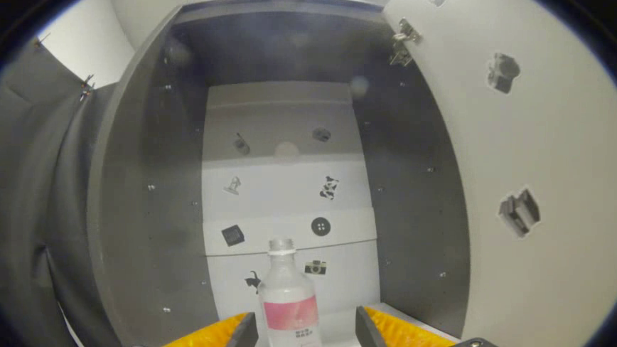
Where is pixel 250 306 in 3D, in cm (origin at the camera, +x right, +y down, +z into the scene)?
(-12.6, 32.2, 39.8)

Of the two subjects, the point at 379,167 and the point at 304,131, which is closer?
the point at 379,167

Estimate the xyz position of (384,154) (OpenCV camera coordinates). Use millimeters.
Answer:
(154, -46, 446)

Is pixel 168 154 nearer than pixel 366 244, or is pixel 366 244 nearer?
pixel 168 154

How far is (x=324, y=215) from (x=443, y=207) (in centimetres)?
27.0

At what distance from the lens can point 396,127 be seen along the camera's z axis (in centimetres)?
39.0

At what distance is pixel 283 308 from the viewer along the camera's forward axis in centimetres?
18.8

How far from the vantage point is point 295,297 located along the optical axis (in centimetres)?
19.6

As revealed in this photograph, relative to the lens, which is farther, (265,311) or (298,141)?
(298,141)

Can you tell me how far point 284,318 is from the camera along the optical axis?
0.606ft

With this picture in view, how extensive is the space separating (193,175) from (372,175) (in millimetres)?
387

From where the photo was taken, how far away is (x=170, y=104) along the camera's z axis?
0.298 meters

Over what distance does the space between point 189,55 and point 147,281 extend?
448 mm

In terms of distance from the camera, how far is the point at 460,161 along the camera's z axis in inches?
8.90

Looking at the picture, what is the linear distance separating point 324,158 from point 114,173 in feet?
1.436

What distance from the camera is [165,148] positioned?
0.288 meters

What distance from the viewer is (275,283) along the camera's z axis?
206 mm
